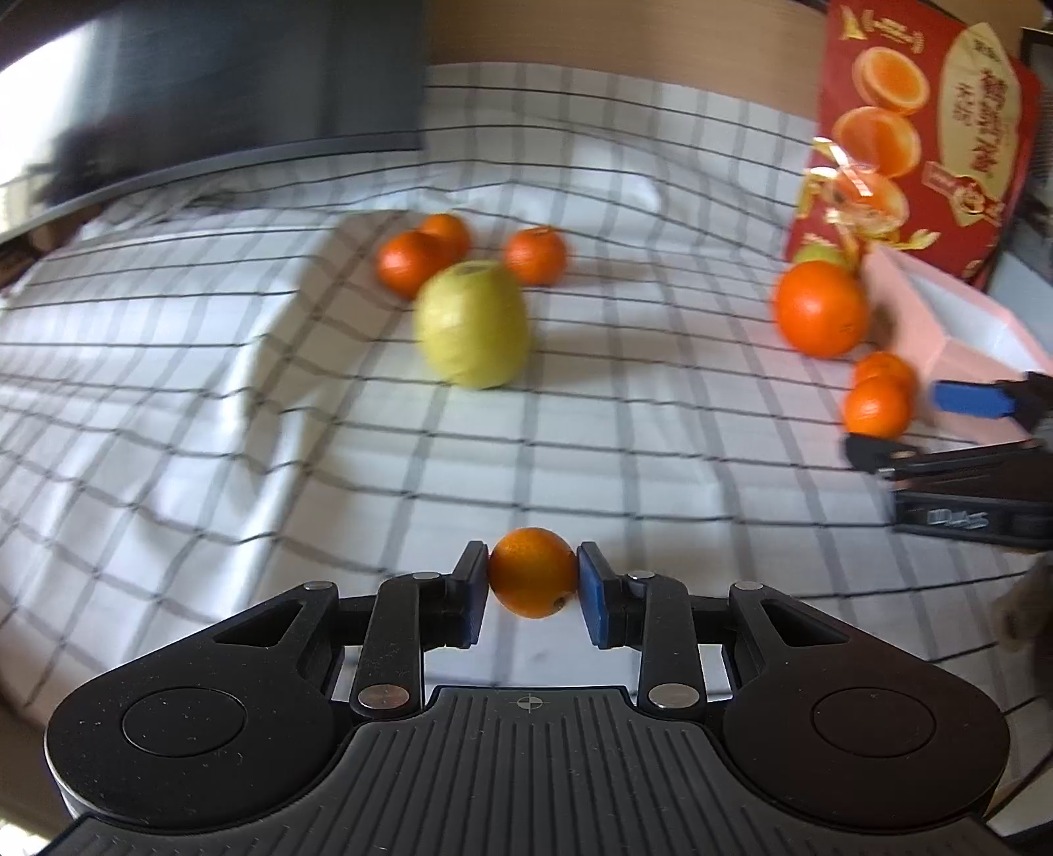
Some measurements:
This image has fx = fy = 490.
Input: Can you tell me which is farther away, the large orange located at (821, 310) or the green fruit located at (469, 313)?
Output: the large orange
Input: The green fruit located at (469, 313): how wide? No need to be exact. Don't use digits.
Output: six centimetres
